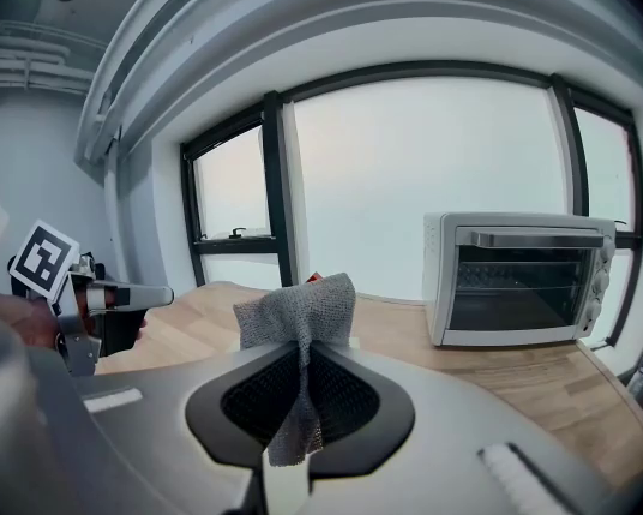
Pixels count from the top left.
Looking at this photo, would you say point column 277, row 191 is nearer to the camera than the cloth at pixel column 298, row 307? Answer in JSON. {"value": false}
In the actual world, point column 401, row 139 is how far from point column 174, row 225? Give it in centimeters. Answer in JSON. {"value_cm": 158}
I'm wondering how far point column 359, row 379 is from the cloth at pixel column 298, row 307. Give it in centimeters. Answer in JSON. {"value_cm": 5}
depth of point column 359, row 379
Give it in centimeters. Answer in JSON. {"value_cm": 7}
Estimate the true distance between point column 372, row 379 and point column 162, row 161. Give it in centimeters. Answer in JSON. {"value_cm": 170}
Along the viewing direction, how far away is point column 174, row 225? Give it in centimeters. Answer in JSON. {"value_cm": 113}
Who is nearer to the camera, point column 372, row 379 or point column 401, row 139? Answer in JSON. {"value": "point column 372, row 379"}
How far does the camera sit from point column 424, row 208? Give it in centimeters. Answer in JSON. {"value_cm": 77}
